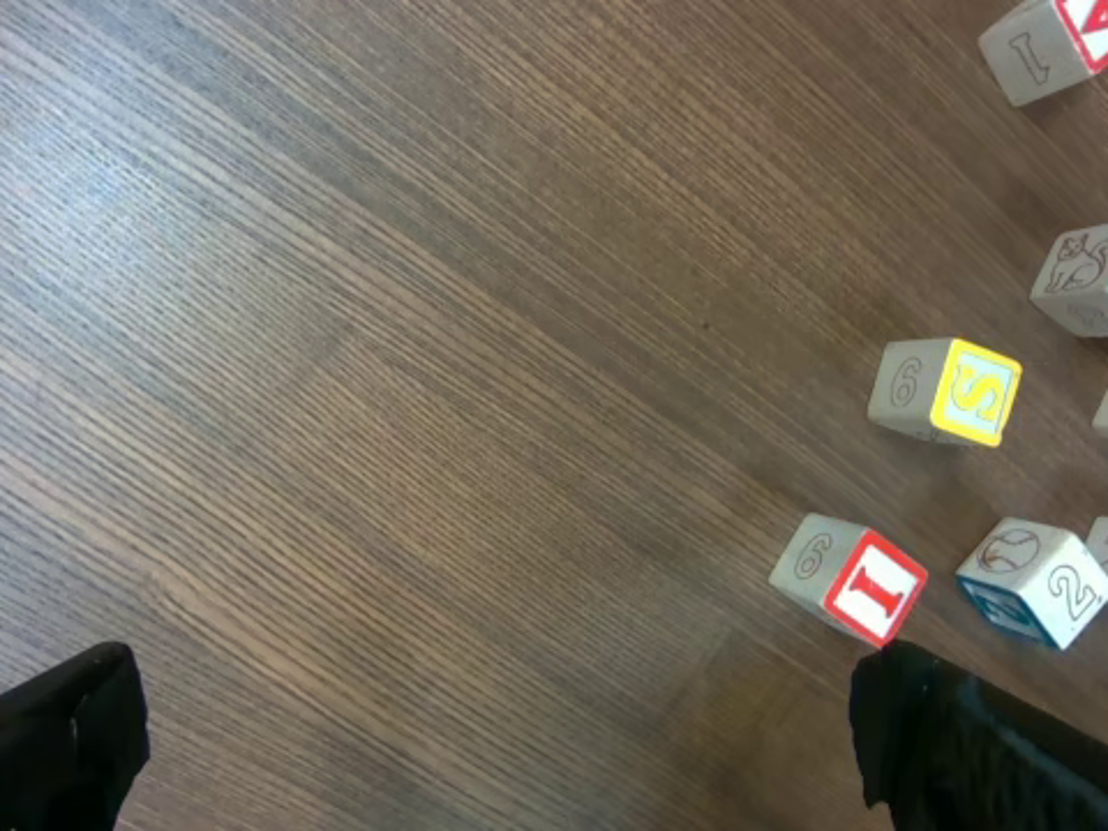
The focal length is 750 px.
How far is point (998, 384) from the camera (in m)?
0.245
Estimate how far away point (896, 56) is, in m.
0.269
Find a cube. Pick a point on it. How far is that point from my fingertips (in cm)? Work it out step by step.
Where the fingertips would meet: at (505, 682), depth ≈ 9.5 cm
Cube: at (1035, 585), depth ≈ 25.2 cm
Forward = object depth - fingertip depth = 25.2 - 9.5 = 15.7 cm
Right of the fingertips ≈ 17.8 cm
Down from the fingertips ≈ 2.3 cm
Straight-line distance = √(forward² + right² + down²) = √(15.7² + 17.8² + 2.3²) = 23.8 cm
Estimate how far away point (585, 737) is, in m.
0.249
